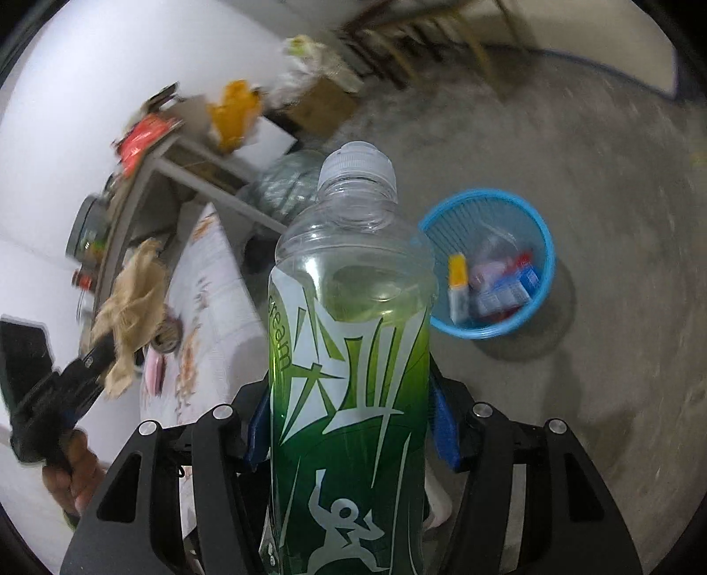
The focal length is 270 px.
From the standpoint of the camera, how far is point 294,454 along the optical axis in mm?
69

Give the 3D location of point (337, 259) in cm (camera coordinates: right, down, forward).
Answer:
(-0.4, -1.1, 8.6)

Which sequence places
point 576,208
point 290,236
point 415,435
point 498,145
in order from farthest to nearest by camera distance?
point 498,145
point 576,208
point 290,236
point 415,435

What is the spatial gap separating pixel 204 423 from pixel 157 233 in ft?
6.670

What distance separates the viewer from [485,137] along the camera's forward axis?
66.6 cm

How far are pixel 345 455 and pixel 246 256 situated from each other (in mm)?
1417

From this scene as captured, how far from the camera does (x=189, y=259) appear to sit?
1.631ft

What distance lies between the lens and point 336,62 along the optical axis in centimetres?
116.4

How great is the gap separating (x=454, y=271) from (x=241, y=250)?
1.190m

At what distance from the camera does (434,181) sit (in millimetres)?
754

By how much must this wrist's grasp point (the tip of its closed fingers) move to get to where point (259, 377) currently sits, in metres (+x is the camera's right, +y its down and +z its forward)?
(-0.090, 0.047, 0.116)

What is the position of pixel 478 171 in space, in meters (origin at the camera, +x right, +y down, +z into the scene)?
(0.363, -0.343, 0.657)

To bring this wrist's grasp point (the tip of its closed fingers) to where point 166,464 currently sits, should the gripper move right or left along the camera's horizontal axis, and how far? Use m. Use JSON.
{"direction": "left", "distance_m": 0.054}

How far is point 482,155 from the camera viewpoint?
658 millimetres

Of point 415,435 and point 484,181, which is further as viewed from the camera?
point 484,181

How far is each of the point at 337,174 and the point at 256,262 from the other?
1256 mm

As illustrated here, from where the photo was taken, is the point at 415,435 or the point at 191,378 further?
the point at 191,378

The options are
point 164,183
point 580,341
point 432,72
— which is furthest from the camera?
point 164,183

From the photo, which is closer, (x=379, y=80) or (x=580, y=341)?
(x=580, y=341)

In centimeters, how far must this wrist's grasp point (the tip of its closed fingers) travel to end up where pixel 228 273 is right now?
31.1

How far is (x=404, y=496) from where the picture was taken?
0.222 ft

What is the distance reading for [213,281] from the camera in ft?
1.201

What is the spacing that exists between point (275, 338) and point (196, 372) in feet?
0.902

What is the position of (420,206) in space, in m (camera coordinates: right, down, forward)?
(0.208, -0.256, 0.763)

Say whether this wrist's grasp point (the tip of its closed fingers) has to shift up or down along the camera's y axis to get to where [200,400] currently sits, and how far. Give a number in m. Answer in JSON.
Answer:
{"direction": "down", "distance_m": 0.088}

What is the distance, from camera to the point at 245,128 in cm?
134.3

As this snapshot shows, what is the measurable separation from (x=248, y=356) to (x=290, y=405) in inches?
8.33
